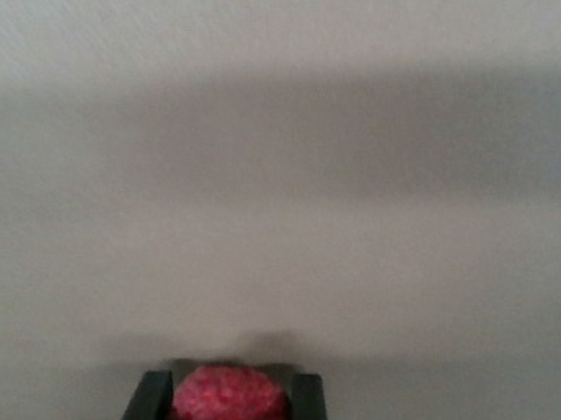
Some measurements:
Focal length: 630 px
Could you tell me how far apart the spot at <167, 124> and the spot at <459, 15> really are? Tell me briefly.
About 7.0cm.
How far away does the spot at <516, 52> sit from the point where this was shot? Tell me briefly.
13.8cm.
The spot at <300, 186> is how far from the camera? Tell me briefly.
About 14.9cm.
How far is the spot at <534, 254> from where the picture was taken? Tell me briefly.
Close to 15.1cm.
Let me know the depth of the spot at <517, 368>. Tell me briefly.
Its depth is about 16.0cm.
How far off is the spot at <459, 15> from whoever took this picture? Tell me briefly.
Its depth is about 13.6cm.
